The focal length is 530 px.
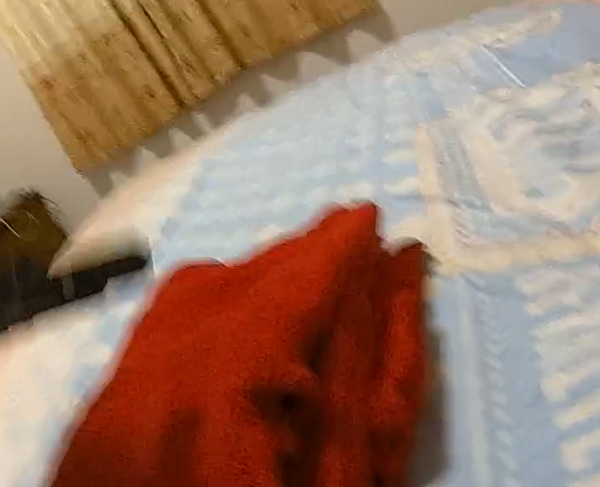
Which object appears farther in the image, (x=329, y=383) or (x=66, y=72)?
(x=66, y=72)

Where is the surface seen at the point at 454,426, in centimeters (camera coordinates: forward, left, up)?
(18.9, -6.1, -7.0)

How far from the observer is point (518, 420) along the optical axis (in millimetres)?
175

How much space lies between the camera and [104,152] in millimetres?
2453

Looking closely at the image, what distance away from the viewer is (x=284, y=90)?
230.8cm

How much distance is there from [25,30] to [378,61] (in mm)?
1980

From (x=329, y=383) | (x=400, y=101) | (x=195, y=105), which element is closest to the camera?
(x=329, y=383)

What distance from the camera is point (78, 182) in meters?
2.61

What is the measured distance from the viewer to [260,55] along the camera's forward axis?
2205mm

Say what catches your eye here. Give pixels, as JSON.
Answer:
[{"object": "folded red garment", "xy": [270, 425]}]

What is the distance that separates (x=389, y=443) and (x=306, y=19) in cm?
220.9

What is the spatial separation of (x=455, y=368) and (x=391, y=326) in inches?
1.37

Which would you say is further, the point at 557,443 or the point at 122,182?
the point at 122,182

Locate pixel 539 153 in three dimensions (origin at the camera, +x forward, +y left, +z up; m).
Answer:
(0.367, -0.177, 0.076)

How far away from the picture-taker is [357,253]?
0.833 feet

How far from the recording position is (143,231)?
82.1 centimetres

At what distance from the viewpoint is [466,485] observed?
161 mm

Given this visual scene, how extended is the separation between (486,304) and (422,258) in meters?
0.07
